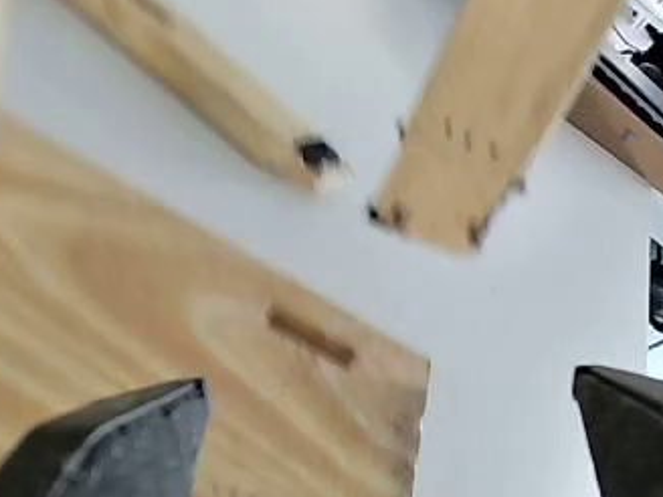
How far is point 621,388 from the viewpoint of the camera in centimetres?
8.1

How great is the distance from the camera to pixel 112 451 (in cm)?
6.7

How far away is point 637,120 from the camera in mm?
724

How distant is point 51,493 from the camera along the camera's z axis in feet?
0.188

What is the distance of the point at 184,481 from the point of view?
8.7 cm

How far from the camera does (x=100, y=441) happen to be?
6.6 centimetres

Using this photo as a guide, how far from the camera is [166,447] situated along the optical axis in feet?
0.268

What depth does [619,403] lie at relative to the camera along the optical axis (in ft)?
0.259

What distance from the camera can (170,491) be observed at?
0.082 m
